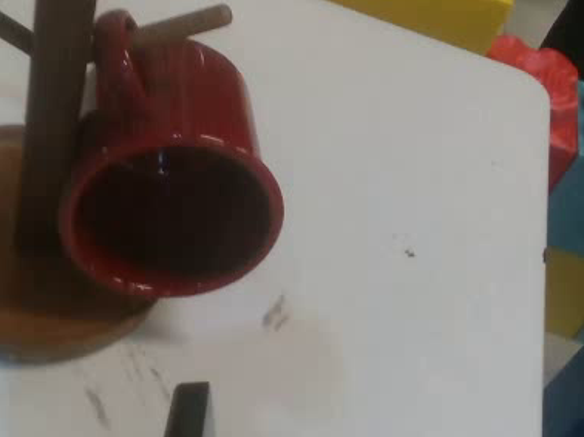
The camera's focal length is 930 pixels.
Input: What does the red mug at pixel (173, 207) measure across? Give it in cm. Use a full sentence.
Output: The span of the red mug at pixel (173, 207) from edge to edge is 8.4 centimeters.
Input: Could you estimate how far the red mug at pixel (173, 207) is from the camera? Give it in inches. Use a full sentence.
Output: Seen from the camera, the red mug at pixel (173, 207) lies at a depth of 19.2 inches.
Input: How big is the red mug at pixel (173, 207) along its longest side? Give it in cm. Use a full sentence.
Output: Lengthwise, the red mug at pixel (173, 207) comes in at around 11.9 centimeters.
